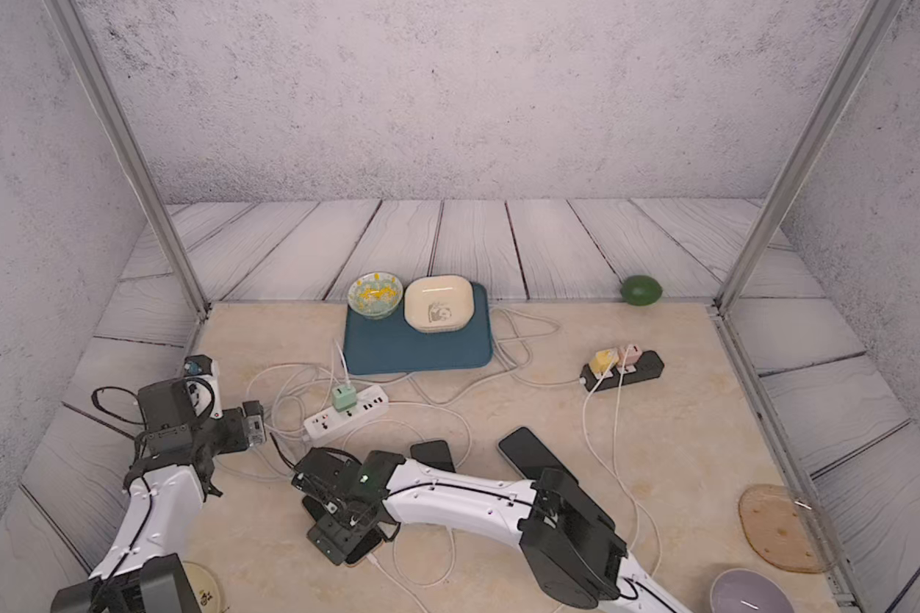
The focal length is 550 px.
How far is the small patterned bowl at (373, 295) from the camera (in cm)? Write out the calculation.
Real size ~ 11.9 cm
Endpoints: (345, 295), (401, 295)
Size in the image = 401 - 345 = 56 px
Distance from the camera = focal length * real size / size in the image = 550 * 11.9 / 56 = 116.9 cm
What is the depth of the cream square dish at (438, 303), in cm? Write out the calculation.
Real size ~ 15.2 cm
Endpoints: (402, 303), (473, 303)
Size in the image = 473 - 402 = 71 px
Distance from the camera = focal length * real size / size in the image = 550 * 15.2 / 71 = 117.7 cm
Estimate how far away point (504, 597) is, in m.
0.836
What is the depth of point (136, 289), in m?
1.029
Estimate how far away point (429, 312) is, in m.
1.181
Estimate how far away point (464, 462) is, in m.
0.983
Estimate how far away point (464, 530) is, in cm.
59.9
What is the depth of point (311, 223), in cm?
112.3
